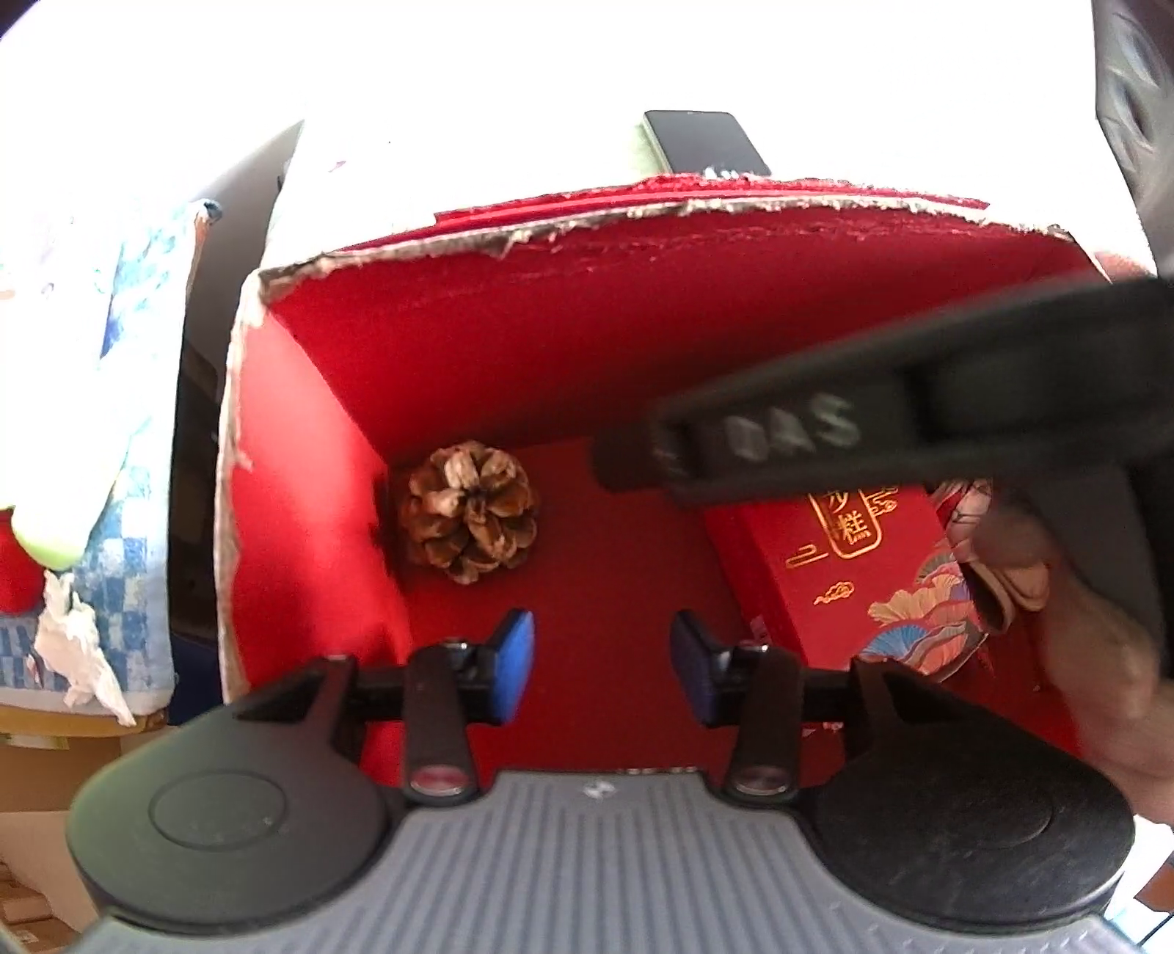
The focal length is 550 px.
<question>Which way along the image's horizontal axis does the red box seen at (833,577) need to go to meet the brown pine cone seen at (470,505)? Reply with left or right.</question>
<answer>Left</answer>
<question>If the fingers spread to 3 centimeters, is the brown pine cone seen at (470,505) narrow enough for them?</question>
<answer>No</answer>
